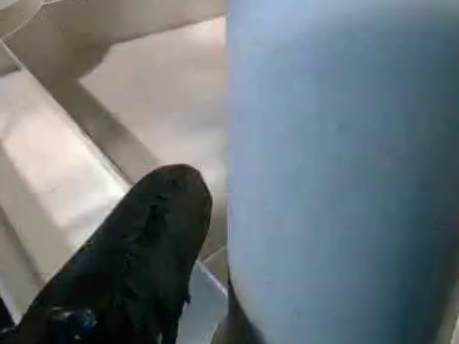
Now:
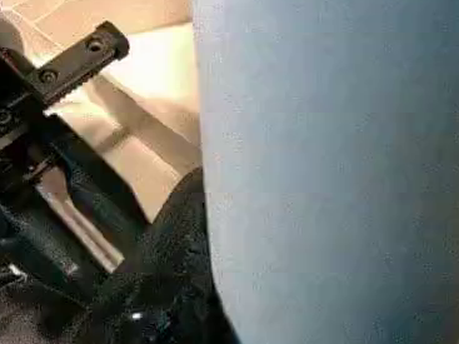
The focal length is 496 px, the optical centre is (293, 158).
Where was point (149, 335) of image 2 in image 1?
on the gripper
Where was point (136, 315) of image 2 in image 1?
on the gripper
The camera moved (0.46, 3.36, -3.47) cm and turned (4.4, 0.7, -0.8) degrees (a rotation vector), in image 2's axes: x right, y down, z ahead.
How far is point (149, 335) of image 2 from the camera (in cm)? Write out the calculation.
Match in image 1: it moves with the camera, so can't triangulate
Depth ~ 5.9 cm
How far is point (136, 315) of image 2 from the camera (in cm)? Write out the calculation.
Match in image 1: it moves with the camera, so can't triangulate
Depth ~ 6.1 cm
